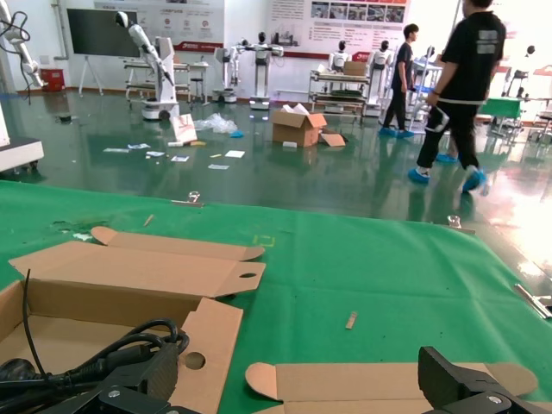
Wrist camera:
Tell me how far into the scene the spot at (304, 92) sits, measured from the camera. 5.80 m.
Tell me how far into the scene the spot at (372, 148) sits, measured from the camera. 4.34 m.
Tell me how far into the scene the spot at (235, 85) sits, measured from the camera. 5.95 m.
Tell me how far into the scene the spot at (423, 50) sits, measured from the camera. 5.15 m.
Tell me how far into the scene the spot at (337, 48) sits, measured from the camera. 5.54 m.
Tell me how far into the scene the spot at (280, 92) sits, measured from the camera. 5.88 m.
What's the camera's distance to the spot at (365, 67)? 5.30 m.
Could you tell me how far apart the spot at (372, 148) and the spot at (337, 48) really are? 2.23 m.
